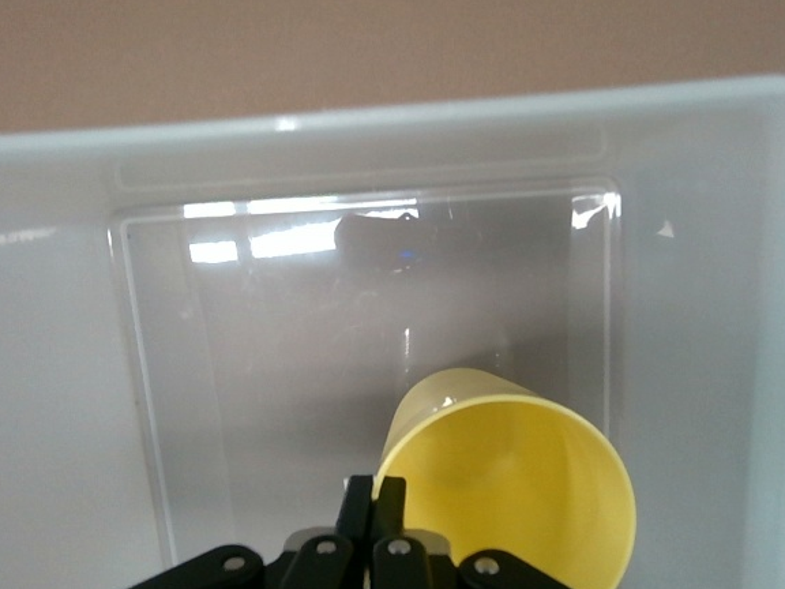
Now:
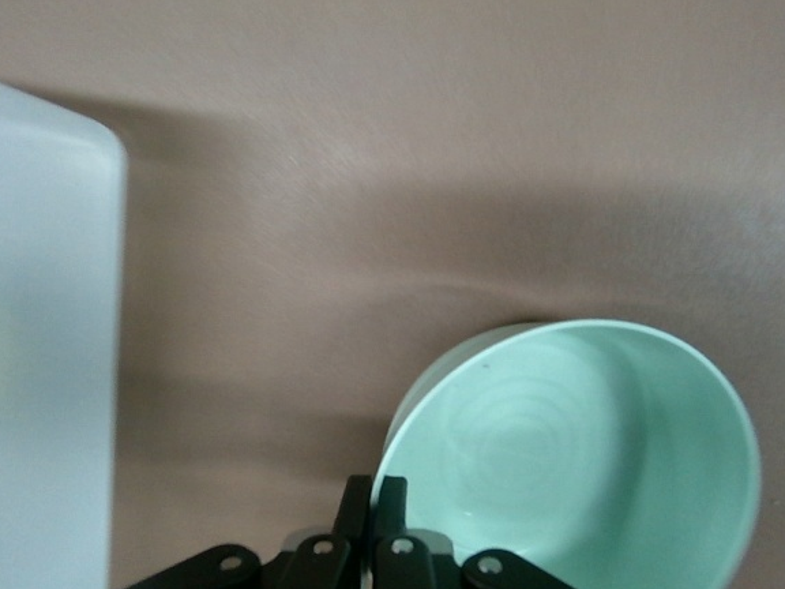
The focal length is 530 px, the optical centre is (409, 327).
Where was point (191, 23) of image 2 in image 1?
[668, 76]
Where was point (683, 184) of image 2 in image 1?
out of view
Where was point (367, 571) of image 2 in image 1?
on the gripper
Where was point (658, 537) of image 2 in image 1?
out of view
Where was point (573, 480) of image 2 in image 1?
out of view
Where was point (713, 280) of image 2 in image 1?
out of view
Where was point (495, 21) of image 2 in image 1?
out of view
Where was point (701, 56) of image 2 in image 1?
out of view
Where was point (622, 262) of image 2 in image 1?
out of view
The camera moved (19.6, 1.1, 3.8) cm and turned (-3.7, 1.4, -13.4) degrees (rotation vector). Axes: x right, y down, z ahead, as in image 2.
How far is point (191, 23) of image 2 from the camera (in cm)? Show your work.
Same point in image 1: (668, 76)
Lens distortion: small
With the camera's turn undone = (668, 76) rotated by (3.7, -1.4, 13.4) degrees = (715, 104)
Disparity in x = 715 - 191 = 524 px
Pixels from centre = 715 - 409 = 306 px
Depth = (focal length * move right - pixels from centre * move ahead) / disparity = (530 * 19.6 - 306 * 3.8) / 524 = (10388 - 1162.8) / 524 = 9225.2 / 524 = 17.6 cm
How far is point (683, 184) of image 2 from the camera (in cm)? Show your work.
Same point in image 1: out of view, so can't triangulate
Estimated depth: about 17.8 cm
